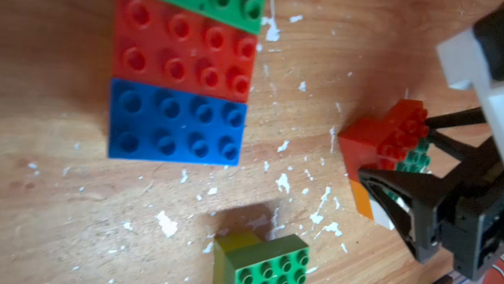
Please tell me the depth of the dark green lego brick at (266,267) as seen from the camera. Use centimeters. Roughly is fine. 18cm
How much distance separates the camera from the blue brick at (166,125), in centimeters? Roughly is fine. 12cm
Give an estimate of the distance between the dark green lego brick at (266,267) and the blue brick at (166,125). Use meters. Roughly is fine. 0.11m
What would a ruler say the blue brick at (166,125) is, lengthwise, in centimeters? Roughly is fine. 6cm
